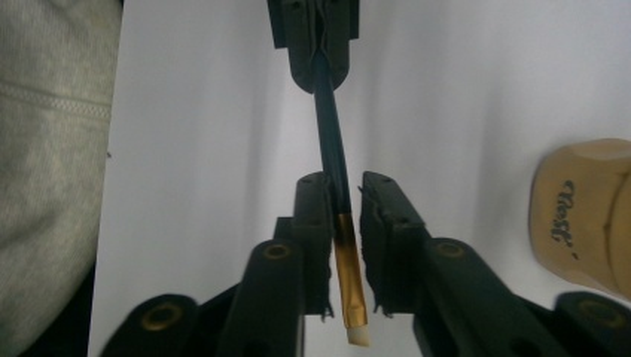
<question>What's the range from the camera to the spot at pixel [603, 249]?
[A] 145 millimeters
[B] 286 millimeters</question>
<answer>A</answer>
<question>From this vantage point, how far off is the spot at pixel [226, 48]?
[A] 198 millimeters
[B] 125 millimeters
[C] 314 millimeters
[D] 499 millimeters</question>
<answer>A</answer>
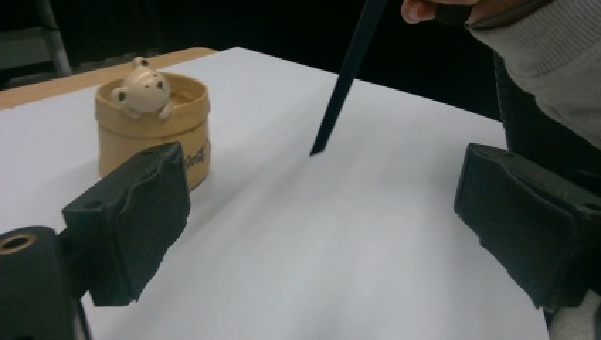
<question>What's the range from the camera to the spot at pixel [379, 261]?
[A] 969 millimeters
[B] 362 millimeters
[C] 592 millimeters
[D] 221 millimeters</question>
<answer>D</answer>
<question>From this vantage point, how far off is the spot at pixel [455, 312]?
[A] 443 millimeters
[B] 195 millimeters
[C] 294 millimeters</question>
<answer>B</answer>
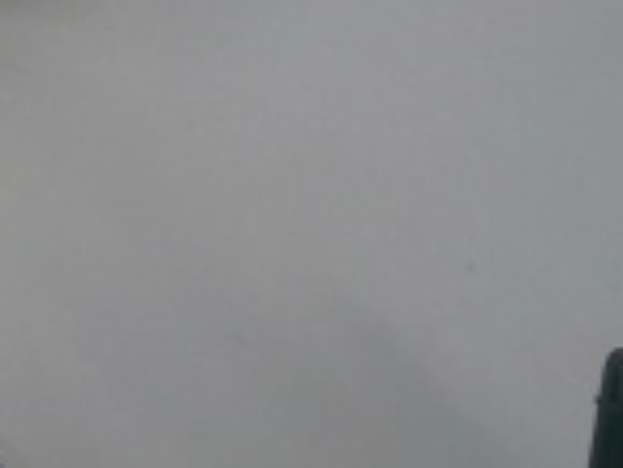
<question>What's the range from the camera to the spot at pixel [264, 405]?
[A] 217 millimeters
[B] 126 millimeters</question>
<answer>A</answer>
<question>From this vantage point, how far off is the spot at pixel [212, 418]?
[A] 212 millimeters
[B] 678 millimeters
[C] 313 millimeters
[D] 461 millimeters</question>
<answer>A</answer>
